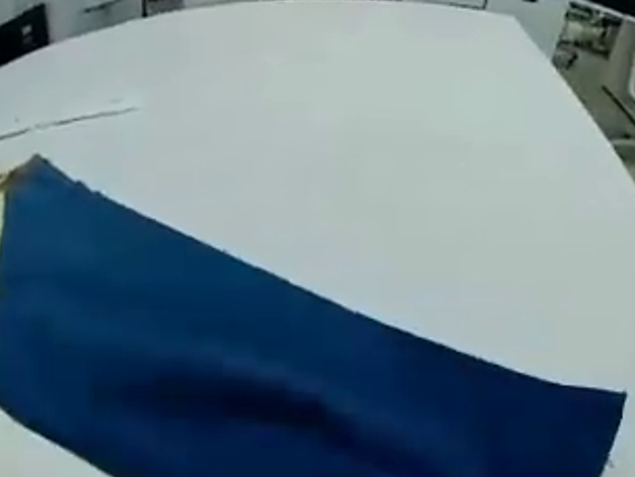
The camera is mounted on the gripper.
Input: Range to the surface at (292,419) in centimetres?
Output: 13.8 centimeters
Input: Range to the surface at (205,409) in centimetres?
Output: 14.3 centimeters
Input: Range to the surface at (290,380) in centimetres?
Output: 14.4 centimeters
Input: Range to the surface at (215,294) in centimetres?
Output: 18.9 centimeters
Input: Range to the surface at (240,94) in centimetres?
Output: 42.4 centimeters
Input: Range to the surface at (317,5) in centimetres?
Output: 82.0 centimeters
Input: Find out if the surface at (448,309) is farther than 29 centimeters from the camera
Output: no
